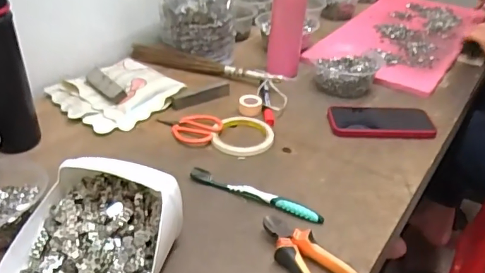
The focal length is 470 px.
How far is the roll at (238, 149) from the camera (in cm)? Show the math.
Opposite edges: (212, 136), (274, 136)
Physical size across the line of sight ≈ 9.6 cm
Size in pixels = 274 − 212 = 62 px
Distance = focal length × physical size ÷ size in pixels = 470 × 9.6 ÷ 62 = 72.8 cm
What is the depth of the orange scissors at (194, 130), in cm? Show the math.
Opposite edges: (158, 121), (222, 121)
Physical size across the line of sight ≈ 10.2 cm
Size in pixels = 222 − 158 = 64 px
Distance = focal length × physical size ÷ size in pixels = 470 × 10.2 ÷ 64 = 74.9 cm
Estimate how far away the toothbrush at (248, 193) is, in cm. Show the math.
Opposite edges: (190, 172), (324, 219)
Physical size across the line of sight ≈ 18.5 cm
Size in pixels = √((324 − 190)² + (219 − 172)²) = 142 px
Distance = focal length × physical size ÷ size in pixels = 470 × 18.5 ÷ 142 = 61.2 cm
